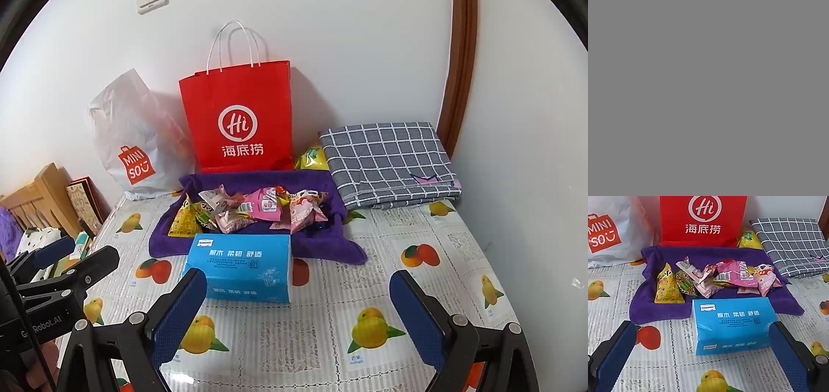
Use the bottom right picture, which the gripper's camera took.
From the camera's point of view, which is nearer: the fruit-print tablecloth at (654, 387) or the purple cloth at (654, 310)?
The fruit-print tablecloth.
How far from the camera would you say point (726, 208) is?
~16.3 inches.
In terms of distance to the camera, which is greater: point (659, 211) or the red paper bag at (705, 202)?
Point (659, 211).
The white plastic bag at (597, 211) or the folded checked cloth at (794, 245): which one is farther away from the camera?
The folded checked cloth.
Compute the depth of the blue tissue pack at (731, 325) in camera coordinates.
~11.4 inches.
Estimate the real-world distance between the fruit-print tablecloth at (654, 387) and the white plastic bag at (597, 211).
~14.8 inches.
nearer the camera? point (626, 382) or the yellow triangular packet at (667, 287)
Point (626, 382).
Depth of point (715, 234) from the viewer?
~18.5 inches.
